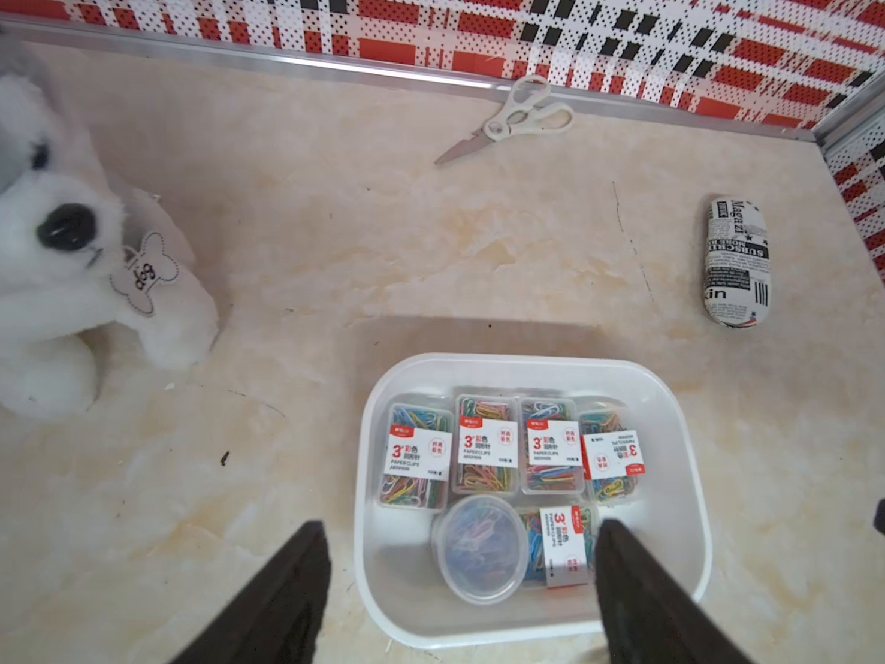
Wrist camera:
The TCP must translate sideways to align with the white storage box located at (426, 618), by 20 mm left.
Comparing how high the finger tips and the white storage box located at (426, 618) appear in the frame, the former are higher.
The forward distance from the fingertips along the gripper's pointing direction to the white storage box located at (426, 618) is 81 mm.
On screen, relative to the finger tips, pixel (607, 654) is lower.
